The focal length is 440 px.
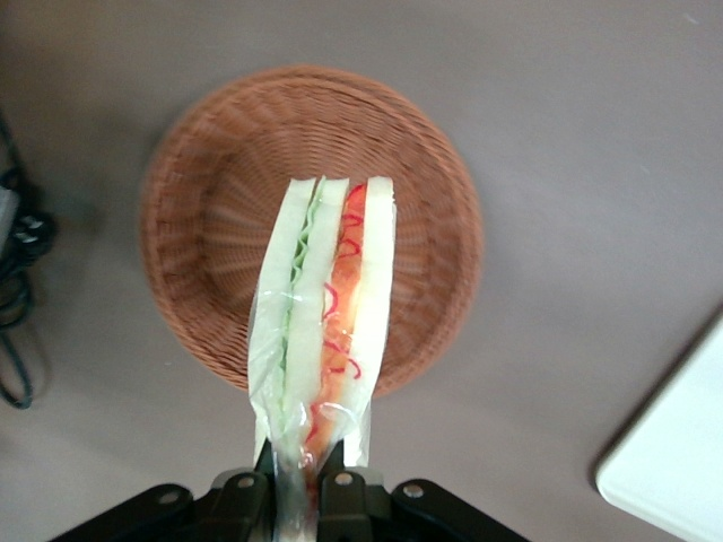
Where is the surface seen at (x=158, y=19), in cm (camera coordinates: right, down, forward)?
(-18.0, -22.5, 38.1)

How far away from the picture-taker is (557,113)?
0.383m

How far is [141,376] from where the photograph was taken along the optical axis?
47.8 centimetres

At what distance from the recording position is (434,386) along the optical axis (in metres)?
0.462

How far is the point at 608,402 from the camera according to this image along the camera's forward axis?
456 millimetres

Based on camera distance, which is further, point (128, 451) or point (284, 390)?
point (128, 451)

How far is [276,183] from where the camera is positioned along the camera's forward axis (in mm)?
400

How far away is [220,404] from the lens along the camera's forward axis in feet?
1.582

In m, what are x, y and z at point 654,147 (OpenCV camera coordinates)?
(0.258, -0.115, 0.387)

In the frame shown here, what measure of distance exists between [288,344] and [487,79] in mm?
341

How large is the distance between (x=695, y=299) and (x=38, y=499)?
0.767 m

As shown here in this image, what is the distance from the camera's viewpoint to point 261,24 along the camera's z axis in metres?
0.378

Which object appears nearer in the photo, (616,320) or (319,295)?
(319,295)

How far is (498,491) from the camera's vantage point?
19.40 inches

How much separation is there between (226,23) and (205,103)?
9.1 centimetres

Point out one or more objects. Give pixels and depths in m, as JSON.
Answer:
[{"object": "basket", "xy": [216, 192], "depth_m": 0.404}, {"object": "sandwich", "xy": [328, 304], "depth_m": 0.133}]

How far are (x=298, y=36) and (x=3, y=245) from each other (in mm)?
324

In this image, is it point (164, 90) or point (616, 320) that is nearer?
point (164, 90)
